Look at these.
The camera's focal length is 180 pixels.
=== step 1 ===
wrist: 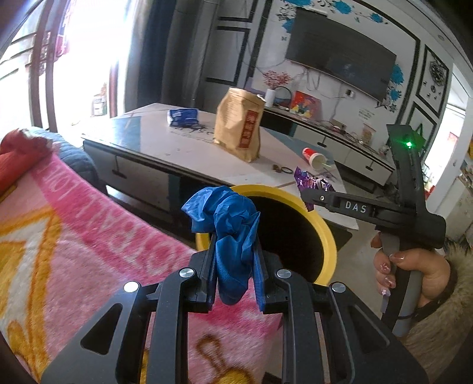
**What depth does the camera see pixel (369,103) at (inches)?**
59

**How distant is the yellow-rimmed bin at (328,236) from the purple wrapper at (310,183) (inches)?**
7

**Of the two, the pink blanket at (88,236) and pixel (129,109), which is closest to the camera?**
pink blanket at (88,236)

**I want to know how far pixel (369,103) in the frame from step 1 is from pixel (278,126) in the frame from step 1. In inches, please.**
47

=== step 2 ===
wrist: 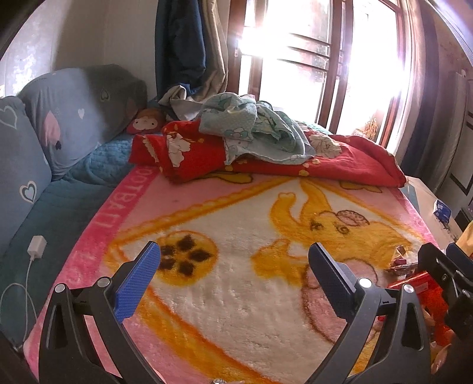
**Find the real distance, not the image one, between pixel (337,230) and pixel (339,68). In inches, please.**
62

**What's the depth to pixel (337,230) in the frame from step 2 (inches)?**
11

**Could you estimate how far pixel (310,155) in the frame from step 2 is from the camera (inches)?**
16

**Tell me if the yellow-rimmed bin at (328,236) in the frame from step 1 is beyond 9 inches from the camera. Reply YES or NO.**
YES.

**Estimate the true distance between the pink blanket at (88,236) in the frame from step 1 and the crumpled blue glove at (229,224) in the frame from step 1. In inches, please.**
8

